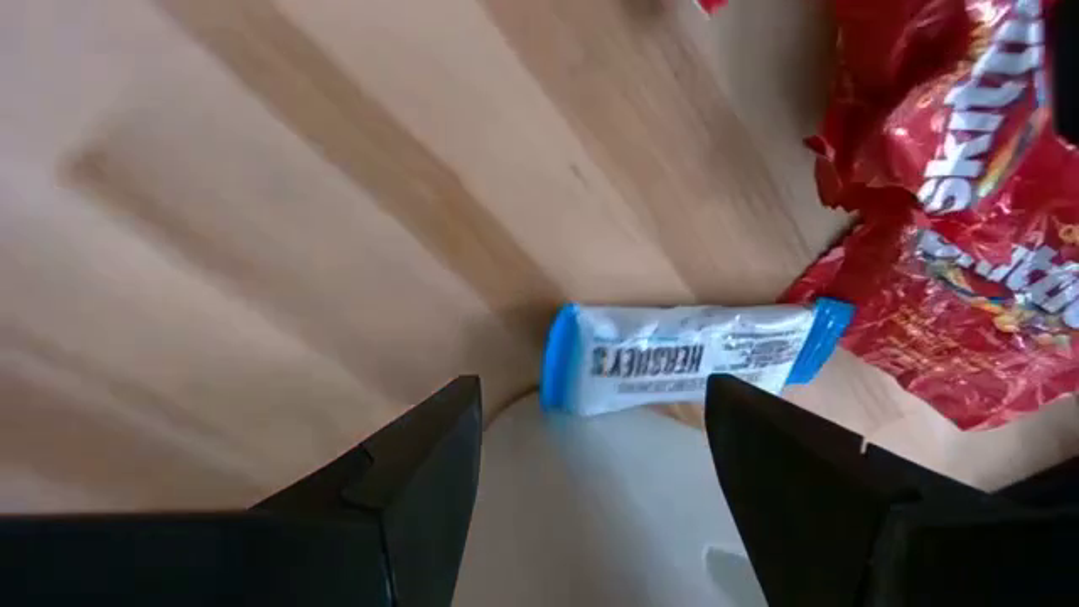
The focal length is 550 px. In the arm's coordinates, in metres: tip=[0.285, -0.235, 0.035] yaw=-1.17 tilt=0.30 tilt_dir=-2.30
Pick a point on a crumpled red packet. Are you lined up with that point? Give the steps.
Crumpled red packet: at (944, 221)
Going straight down, the gripper lands at: (575, 298)
Error right in the image ≈ 0.088 m
Error up in the image ≈ 0.019 m
Image right, in the arm's axes = (cos(yaw), sin(yaw)) = (cos(-1.17), sin(-1.17)) = (0.390, -0.921)
Image up, in the arm's axes = (-sin(yaw), cos(yaw)) = (0.921, 0.390)
Move = error right × image right + error up × image up = 0.088 × (0.390, -0.921) + 0.019 × (0.921, 0.390) = (0.052, -0.074) m
Target = tip + move = (0.285, -0.235) + (0.052, -0.074) = (0.337, -0.309) m
Length of the move = √(0.052² + (-0.074)²) = 0.090 m
Lined up (within 0.02 m)? 0.090 ≥ 0.02, so no
